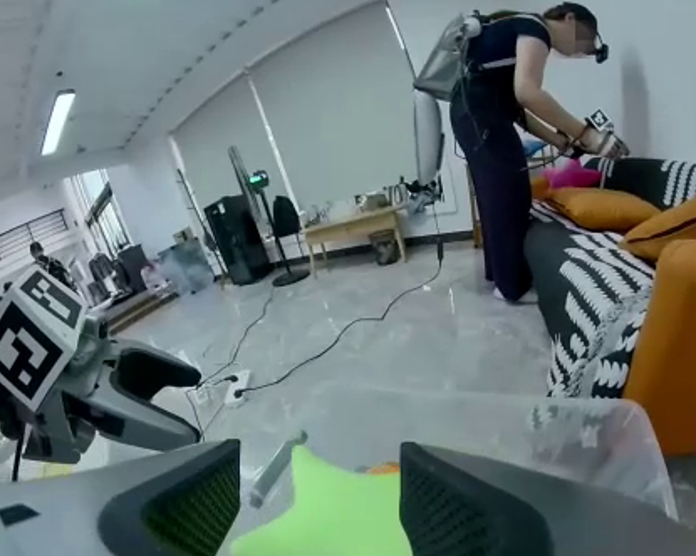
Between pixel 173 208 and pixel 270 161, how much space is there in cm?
206.0

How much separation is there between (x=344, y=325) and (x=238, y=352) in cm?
64.9

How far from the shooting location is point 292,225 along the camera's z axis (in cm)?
307.4

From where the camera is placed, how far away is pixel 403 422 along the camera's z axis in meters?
0.683

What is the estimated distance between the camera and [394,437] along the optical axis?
63.8 cm

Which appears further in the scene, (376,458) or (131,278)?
(131,278)

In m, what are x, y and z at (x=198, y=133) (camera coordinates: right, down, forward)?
(-2.077, -2.187, 3.144)

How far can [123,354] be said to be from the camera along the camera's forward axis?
18.6 centimetres

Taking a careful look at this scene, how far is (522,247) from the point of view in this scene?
1085 millimetres

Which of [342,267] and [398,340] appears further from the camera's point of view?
[342,267]

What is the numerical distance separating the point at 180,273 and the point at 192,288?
0.976ft

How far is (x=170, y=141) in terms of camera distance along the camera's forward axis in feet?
10.752

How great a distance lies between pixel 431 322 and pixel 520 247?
550mm

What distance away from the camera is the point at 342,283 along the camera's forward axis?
2.050 metres

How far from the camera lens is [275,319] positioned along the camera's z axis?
170.1 cm

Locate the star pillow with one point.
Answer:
(344,548)

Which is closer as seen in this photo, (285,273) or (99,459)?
(99,459)

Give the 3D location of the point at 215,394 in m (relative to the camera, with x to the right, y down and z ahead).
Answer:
(-0.613, 0.529, 0.989)
